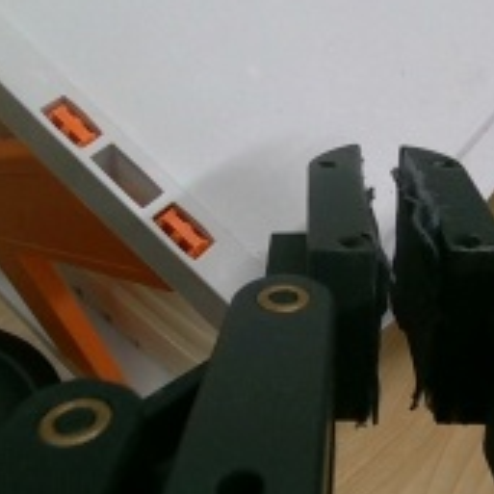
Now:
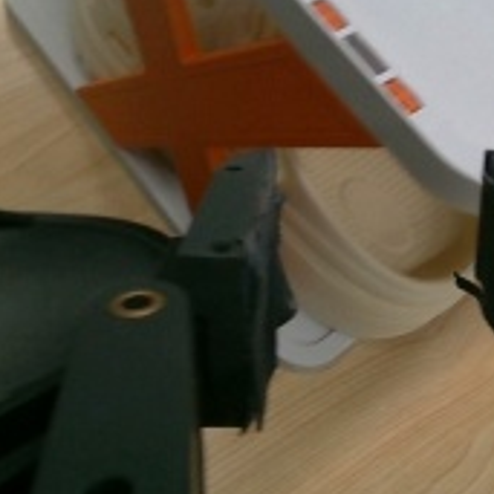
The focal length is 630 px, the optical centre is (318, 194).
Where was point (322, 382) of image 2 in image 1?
hidden
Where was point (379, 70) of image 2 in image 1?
[146, 199]
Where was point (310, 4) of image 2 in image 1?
[43, 111]
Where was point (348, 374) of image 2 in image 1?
hidden
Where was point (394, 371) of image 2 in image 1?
hidden
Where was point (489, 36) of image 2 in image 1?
[312, 108]
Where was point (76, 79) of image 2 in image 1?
out of view
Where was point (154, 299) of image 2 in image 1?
on the gripper
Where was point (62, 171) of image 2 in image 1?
out of view
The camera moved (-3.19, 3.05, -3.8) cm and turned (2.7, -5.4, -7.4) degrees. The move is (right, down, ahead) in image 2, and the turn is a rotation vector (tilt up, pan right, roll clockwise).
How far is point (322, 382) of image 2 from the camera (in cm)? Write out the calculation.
In image 1: hidden, so can't triangulate
Estimated depth ≈ 28.1 cm
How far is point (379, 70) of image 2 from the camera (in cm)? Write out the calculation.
In image 1: (146, 199)
Lens distortion: small
Without the rotation = (146, 199) rotated by (-2.7, 5.4, 7.4) degrees = (207, 210)
Shift in x = 207 - 379 = -172 px
Pixels from centre = 207 - 318 = -111 px
Depth = (focal length × move right - pixels from centre × move ahead) / shift = (630 × (-3.19) - (-111) × (-3.8)) / (-172) = (-2009.7 - 421.8) / (-172) = -2431.5 / (-172) = 14.1 cm
